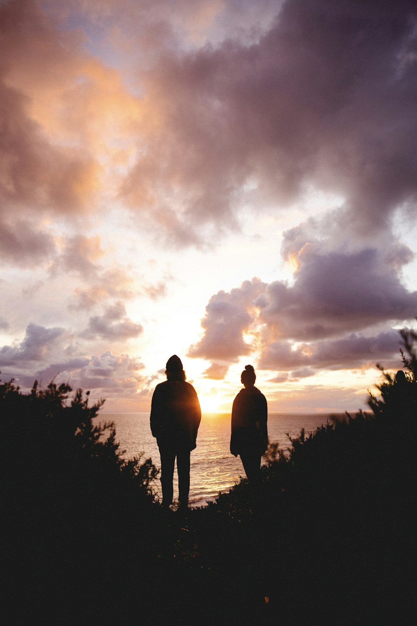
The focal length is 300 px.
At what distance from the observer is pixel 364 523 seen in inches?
95.4

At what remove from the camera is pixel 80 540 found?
6.39 feet

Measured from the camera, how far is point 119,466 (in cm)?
274

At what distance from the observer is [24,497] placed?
6.17ft

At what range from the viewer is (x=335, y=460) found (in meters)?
3.15

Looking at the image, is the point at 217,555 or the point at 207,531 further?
the point at 207,531

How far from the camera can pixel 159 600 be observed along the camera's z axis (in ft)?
7.19

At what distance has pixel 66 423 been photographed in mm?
2451

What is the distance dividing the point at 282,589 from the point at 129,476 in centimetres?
163

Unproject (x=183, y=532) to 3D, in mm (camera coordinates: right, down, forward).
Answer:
(-320, 2827, 3838)

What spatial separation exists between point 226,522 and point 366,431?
2.64 meters

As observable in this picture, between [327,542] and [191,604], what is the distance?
48.4 inches

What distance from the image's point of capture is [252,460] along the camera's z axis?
5.89 metres

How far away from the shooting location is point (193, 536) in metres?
3.83

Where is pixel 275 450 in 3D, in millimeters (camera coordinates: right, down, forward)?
(726, 1496, 3229)

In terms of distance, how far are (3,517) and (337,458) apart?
2.94 m

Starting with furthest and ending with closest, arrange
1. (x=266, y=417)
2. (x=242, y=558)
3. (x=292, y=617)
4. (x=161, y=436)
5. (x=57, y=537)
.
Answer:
(x=266, y=417)
(x=161, y=436)
(x=242, y=558)
(x=292, y=617)
(x=57, y=537)

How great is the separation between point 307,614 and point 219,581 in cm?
89

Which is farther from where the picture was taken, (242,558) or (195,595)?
(242,558)

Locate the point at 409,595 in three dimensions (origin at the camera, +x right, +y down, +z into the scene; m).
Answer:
(1.38, 1.93, 2.04)

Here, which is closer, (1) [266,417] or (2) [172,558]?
(2) [172,558]

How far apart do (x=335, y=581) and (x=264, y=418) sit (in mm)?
3819

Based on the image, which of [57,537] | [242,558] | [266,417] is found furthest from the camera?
[266,417]
